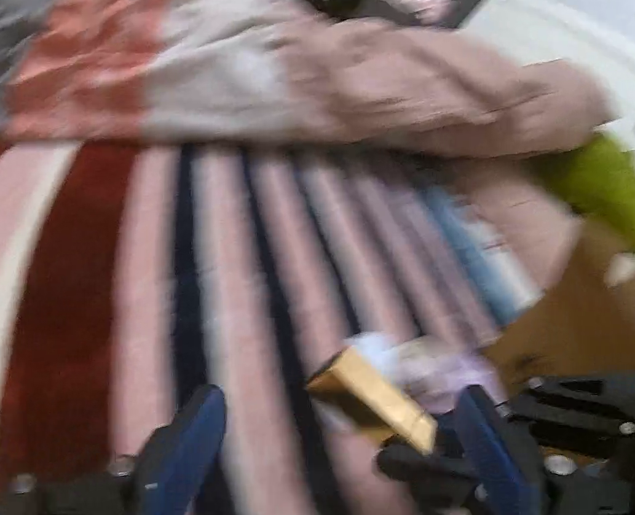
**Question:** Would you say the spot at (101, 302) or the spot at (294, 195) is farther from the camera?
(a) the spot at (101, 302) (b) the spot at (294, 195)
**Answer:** b

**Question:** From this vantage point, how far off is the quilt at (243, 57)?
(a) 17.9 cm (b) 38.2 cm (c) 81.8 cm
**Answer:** b

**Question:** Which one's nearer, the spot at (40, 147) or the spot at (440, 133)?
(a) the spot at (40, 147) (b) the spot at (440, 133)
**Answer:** a

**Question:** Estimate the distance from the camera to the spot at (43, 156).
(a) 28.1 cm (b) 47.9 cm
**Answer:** a

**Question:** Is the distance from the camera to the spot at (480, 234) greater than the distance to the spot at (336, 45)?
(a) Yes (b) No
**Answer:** a

